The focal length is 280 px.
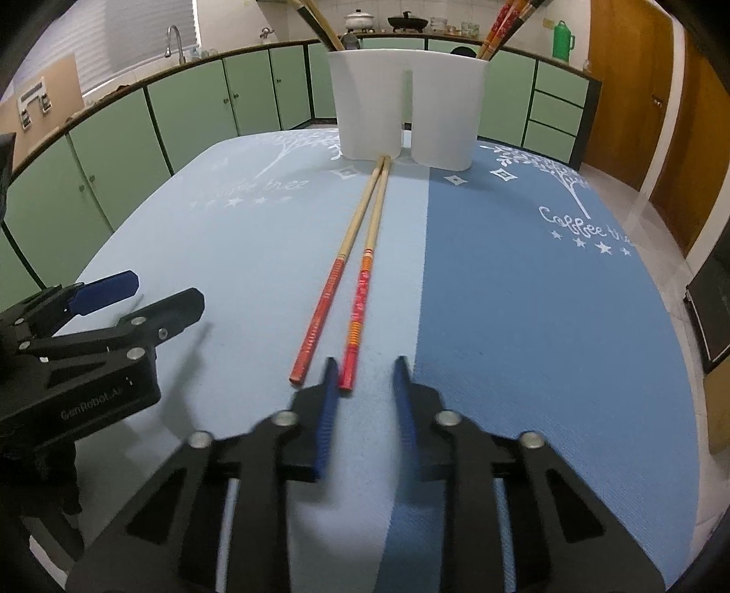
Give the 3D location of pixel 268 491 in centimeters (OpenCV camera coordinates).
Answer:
(-2.2, 4.5, 5.0)

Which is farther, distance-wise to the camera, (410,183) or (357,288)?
(410,183)

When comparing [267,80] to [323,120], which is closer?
[267,80]

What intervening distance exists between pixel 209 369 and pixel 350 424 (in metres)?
0.079

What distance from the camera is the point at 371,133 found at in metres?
0.241

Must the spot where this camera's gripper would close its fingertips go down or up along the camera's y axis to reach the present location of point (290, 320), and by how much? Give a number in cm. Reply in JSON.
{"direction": "up", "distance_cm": 2.4}

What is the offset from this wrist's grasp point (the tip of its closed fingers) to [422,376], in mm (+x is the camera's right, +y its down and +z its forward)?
(25, 0, -7)

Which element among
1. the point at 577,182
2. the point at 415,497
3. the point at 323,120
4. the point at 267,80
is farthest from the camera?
the point at 323,120

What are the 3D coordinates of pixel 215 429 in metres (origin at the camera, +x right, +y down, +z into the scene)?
(-0.070, 0.062, 0.106)

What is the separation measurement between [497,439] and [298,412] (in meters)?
0.063

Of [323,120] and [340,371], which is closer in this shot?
[340,371]

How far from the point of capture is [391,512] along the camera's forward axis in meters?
0.084

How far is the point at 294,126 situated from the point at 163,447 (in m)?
2.249

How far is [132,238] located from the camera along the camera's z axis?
213 mm

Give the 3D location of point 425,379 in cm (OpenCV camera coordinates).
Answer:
(2.7, 3.7, 12.1)

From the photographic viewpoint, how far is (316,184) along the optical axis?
0.776ft

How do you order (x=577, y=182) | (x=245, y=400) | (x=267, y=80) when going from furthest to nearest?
(x=267, y=80) > (x=577, y=182) > (x=245, y=400)

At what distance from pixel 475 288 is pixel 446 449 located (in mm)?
106

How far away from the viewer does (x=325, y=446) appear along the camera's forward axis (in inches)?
2.88

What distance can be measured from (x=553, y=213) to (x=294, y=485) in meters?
0.278

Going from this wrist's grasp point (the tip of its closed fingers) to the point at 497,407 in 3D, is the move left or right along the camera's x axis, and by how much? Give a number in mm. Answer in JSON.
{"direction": "right", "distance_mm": 58}

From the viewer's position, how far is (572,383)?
111 mm

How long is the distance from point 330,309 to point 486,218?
140 millimetres

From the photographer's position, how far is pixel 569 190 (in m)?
0.237

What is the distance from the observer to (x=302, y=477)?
0.062 meters

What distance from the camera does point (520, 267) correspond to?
0.163m

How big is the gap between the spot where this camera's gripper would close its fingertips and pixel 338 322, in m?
0.031
